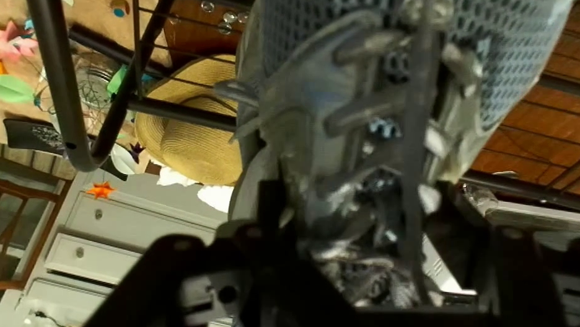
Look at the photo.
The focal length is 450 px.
1. How far does the camera sit from the straw hat at <197, 143>, in centimetres?
77.9 centimetres
2. Estimate how far from the lens the point at <24, 319> is. Report lengths in centimetres.
163.3 centimetres
3. What's the distance to the point at <124, 244> from the camera position, in centimetres?
183.1 centimetres
4. The point at <201, 69> is how far from the camera, in centimetres?
71.3 centimetres
5. Need depth of the point at <176, 111> from the camera. Report lengths in centimetres.
38.1 centimetres
